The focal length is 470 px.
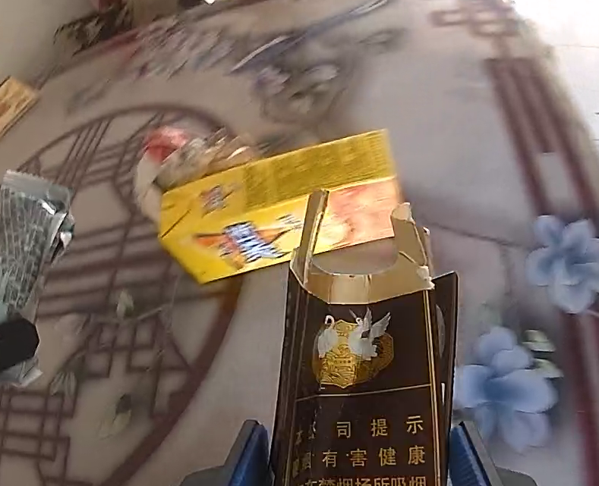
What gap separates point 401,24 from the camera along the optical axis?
436 mm

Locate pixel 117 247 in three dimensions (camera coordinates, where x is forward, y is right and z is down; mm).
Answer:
(352, -145, 0)

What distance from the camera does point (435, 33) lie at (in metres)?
0.411

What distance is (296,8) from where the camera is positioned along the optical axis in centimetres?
51.8

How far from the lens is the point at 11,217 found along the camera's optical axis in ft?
0.604

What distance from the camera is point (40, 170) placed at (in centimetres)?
47.8

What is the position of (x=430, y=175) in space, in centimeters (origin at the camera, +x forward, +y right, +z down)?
(30.2, 8.6, -4.7)

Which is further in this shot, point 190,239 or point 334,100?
point 334,100

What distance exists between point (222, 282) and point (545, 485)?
22.3 cm

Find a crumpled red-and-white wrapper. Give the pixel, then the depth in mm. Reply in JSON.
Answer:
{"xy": [174, 158], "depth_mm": 284}

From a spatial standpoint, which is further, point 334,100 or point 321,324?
point 334,100

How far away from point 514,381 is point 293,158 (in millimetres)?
166

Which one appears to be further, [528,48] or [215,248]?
[528,48]

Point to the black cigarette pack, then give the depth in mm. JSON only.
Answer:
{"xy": [364, 408], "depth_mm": 107}

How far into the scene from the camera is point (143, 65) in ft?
1.794

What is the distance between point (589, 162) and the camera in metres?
0.274

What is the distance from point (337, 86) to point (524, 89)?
0.156 meters

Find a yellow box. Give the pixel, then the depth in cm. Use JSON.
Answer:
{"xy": [272, 211], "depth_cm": 24.7}

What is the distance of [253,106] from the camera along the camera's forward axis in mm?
406

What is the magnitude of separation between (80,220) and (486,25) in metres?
0.422
